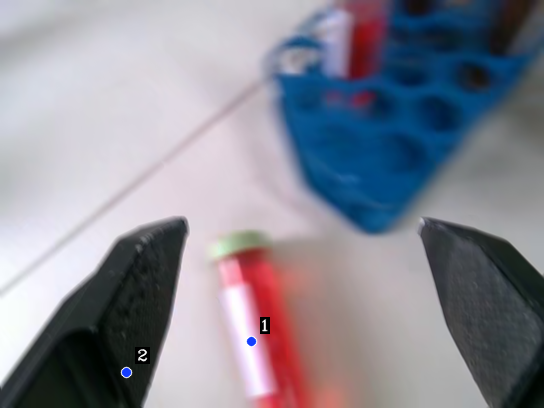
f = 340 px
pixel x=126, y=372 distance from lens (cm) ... 6
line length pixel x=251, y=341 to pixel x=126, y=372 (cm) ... 13
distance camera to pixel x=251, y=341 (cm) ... 18
